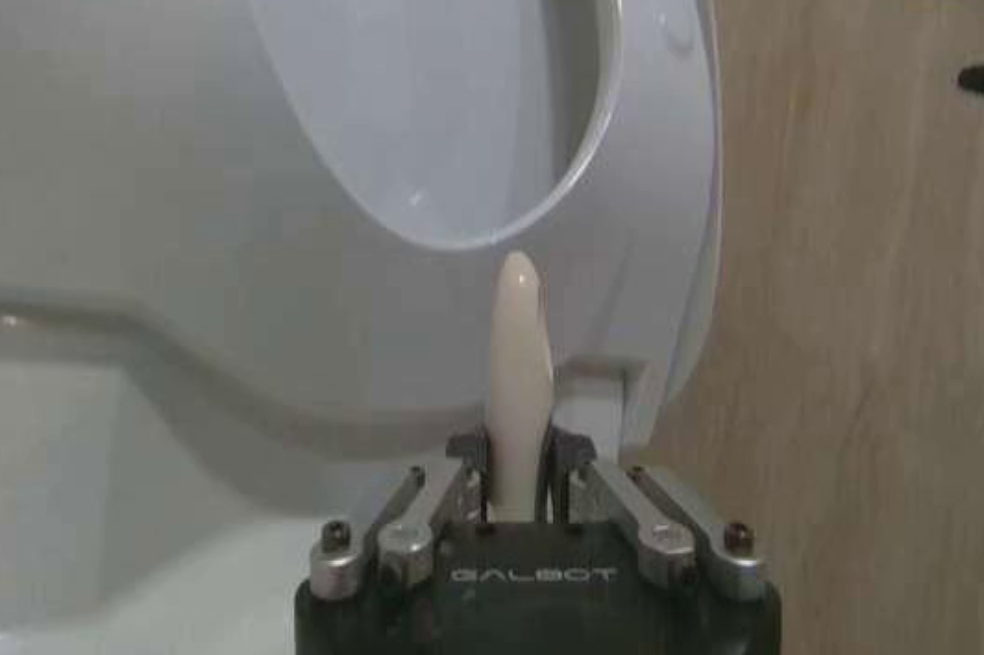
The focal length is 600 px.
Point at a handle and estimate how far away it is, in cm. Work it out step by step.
Position in the image: (518, 348)
Endpoints: (490, 385), (553, 389)
Apparent size = sqrt((553 - 490)^2 + (389 - 385)^2) = 63 px
Physical size ≈ 2.0 cm
Depth = focal length * physical size / apparent size = 600 * 2.0 / 63 = 19.0 cm
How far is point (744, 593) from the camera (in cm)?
11.6
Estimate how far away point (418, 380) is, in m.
0.288
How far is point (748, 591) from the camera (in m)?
0.116
